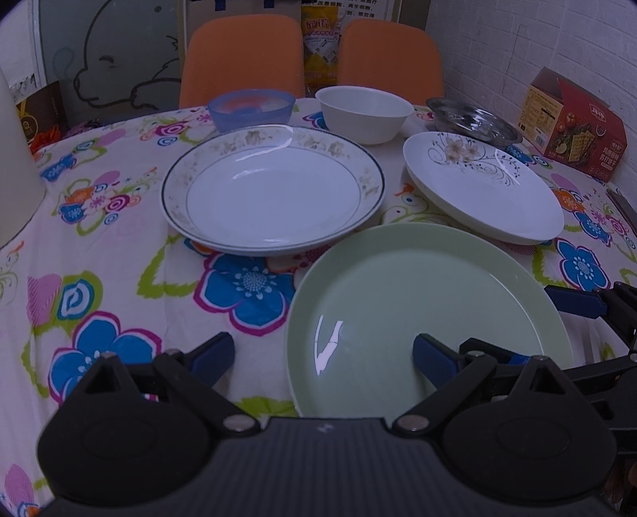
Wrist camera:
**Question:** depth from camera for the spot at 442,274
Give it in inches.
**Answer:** The camera is 7.9 inches from the spot at 442,274.

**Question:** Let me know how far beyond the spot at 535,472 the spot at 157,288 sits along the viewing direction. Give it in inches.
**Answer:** By about 5.4 inches.

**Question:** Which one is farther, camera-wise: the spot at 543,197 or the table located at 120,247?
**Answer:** The more distant is the spot at 543,197.

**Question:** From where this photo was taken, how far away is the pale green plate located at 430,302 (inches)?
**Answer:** Looks like 7.3 inches.

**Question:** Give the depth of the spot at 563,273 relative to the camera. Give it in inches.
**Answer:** It's roughly 8.6 inches from the lens.

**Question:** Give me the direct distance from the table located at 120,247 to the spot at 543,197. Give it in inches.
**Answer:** About 16.2 inches apart.

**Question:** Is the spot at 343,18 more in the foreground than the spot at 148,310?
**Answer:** No

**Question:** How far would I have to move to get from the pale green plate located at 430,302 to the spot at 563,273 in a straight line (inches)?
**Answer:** approx 6.3 inches

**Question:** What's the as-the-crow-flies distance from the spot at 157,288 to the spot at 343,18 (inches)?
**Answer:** ~53.5 inches

